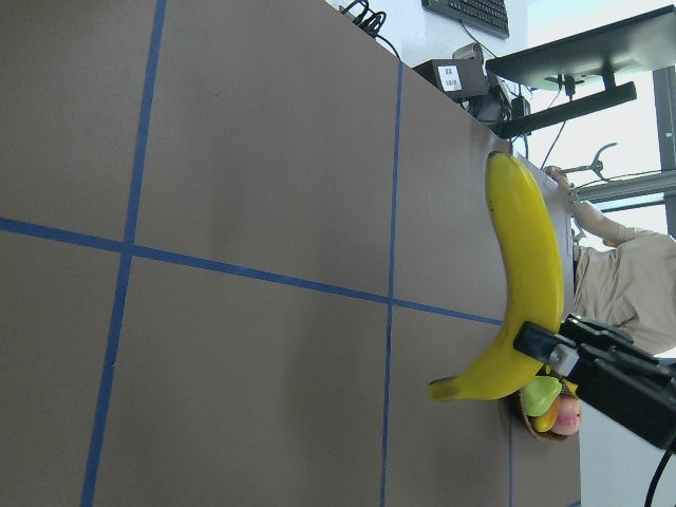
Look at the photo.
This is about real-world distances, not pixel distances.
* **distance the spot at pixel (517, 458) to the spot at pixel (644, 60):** 863 millimeters
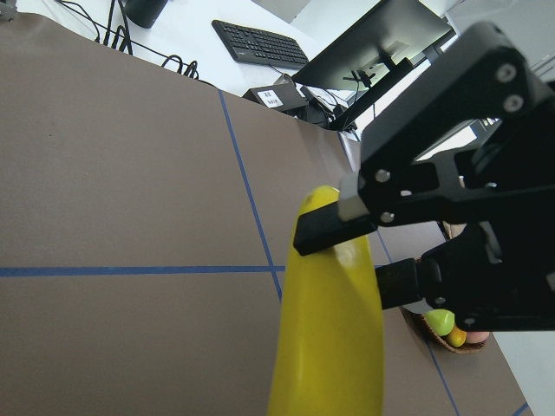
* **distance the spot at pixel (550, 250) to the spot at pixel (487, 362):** 1039 millimeters
